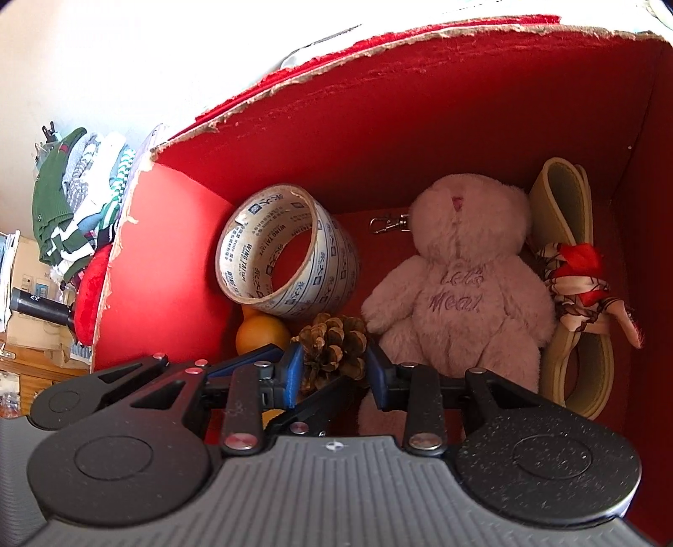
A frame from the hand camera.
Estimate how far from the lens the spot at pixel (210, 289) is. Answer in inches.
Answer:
8.8
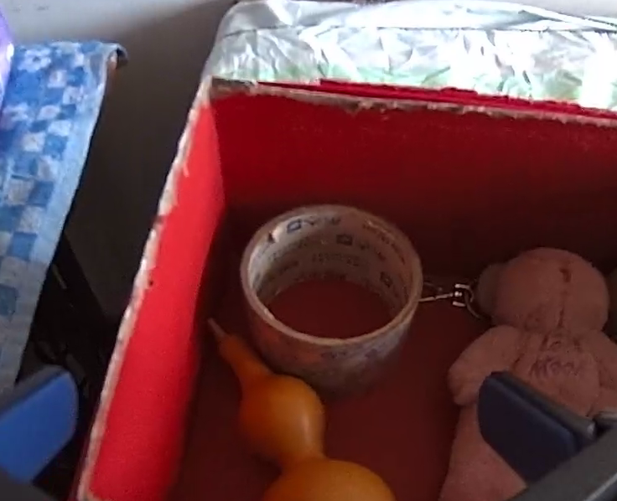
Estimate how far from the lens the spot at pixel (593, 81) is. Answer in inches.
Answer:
18.5
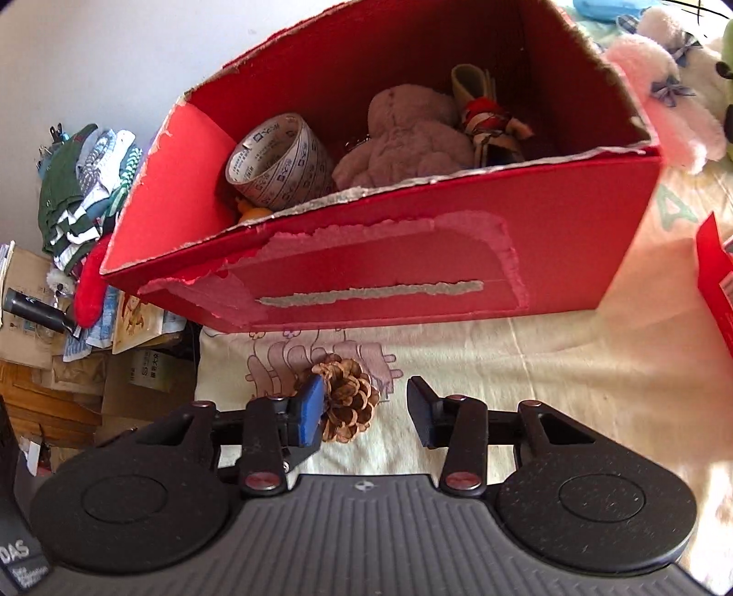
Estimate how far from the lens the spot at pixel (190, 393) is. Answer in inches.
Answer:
49.9
